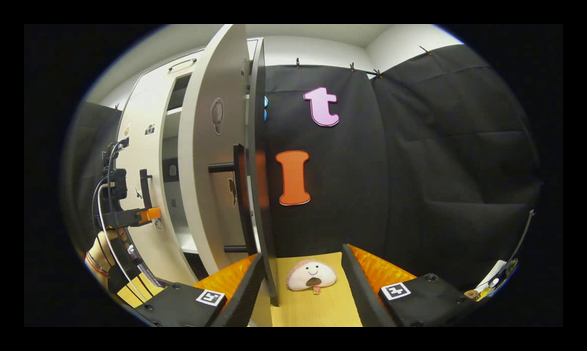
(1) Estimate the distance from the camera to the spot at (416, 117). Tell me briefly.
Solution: 59.8 centimeters or so.
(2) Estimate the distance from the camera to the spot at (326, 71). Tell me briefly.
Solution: About 64.1 centimeters.
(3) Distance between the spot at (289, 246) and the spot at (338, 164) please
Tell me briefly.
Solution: Estimated: 44.2 centimeters.
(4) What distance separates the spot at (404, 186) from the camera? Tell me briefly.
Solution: 69.4 centimeters from the camera.
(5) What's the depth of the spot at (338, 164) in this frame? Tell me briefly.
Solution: Around 66.0 centimeters.
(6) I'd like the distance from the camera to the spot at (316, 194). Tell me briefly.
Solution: Looks like 64.0 centimeters.
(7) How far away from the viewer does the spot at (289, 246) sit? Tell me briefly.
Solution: Maybe 62.2 centimeters.
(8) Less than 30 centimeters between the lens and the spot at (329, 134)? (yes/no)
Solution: no
